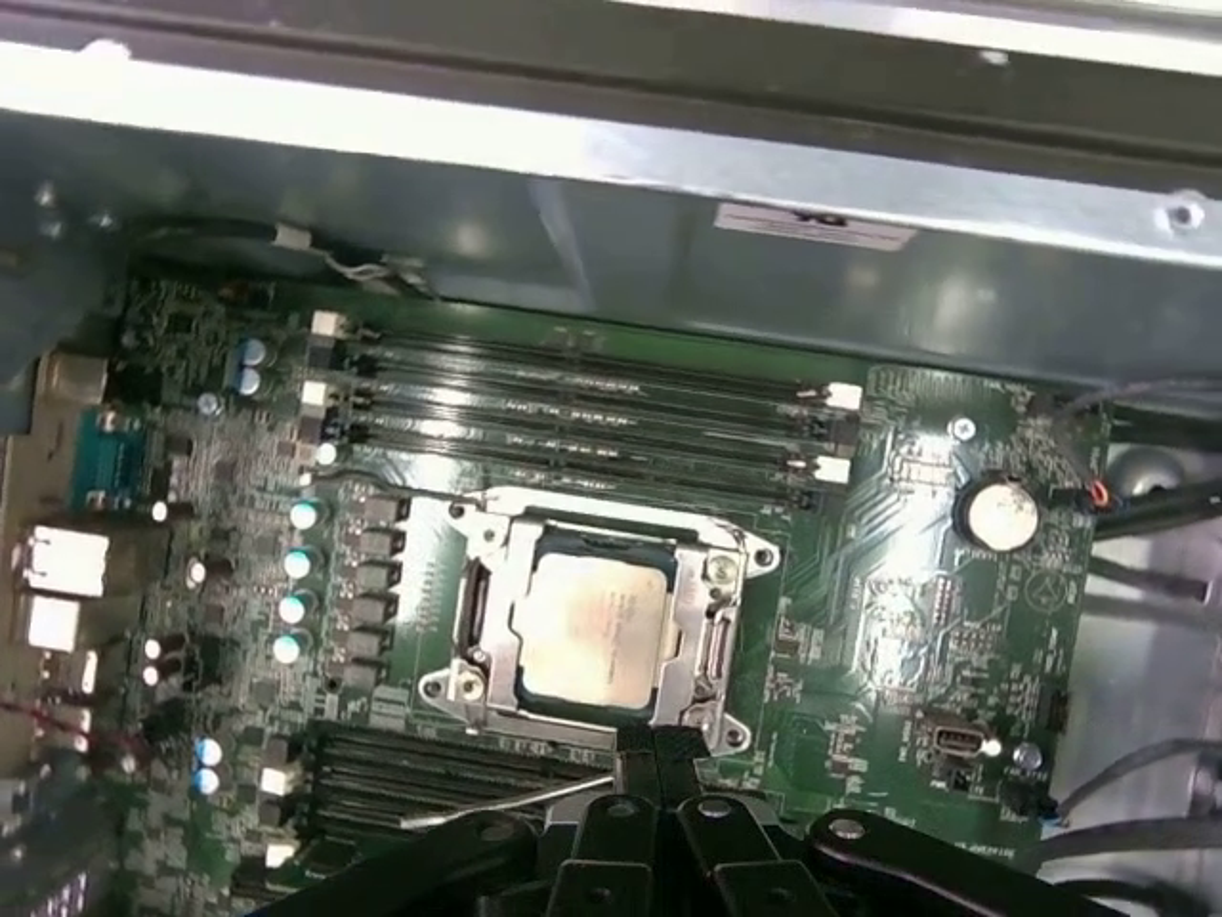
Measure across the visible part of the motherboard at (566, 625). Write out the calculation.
Actual size ≈ 29.1 cm
Endpoints: (140, 592), (1067, 664)
Size in the image = √((1067 - 140)² + (664 - 592)²) = 930 px
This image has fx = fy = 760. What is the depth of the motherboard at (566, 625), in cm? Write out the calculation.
Depth = focal length · actual size / size in the image = 760 · 29.1 / 930 = 23.8 cm
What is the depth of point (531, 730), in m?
0.236
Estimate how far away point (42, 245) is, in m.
0.172
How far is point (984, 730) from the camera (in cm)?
22.2
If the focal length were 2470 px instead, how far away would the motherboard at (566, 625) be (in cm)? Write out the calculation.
Depth = focal length · actual size / size in the image = 2470 · 29.1 / 930 = 77.3 cm
